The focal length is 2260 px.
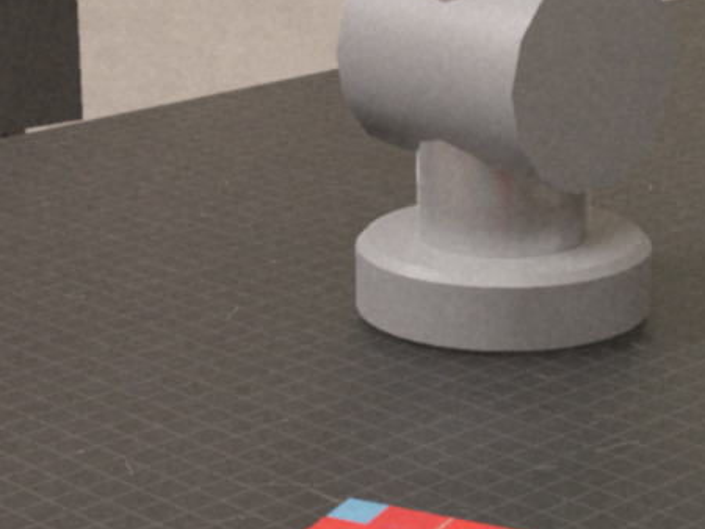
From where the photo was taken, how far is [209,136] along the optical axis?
50.51 inches

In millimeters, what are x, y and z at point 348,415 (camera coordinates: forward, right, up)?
(860, -1, -57)

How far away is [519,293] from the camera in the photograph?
90.9cm

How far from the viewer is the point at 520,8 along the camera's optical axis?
2.892 feet

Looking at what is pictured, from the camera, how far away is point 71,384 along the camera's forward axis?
89.7 centimetres

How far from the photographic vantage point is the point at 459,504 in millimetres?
778

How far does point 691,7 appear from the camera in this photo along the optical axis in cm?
164.2

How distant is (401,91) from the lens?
3.045 ft

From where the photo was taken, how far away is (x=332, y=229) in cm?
110.2

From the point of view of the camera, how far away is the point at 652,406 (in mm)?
866
